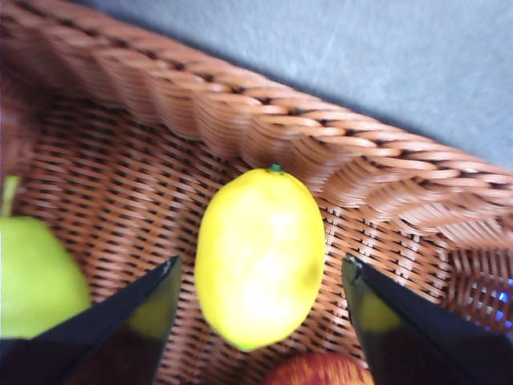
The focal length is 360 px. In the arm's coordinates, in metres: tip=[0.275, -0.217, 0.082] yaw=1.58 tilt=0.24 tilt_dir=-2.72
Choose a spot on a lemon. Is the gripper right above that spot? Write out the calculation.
Lemon: at (258, 258)
Where the gripper would land: (264, 259)
Offset right in the image ≈ -0.003 m
Offset up in the image ≈ 0.001 m
Image right, in the arm's axes = (cos(yaw), sin(yaw)) = (cos(1.58), sin(1.58)) = (-0.009, 1.000)
Image up, in the arm's axes = (-sin(yaw), cos(yaw)) = (-1.000, -0.009)
Move = offset right × image right + offset up × image up = -0.003 × (-0.009, 1.000) + 0.001 × (-1.000, -0.009) = (-0.001, -0.003) m
Target = tip + move = (0.275, -0.217) + (-0.001, -0.003) = (0.274, -0.220) m
Length of the move = √((-0.001)² + (-0.003)²) = 0.003 m
Lined up (within 0.02 m)? 0.003 < 0.02, so yes
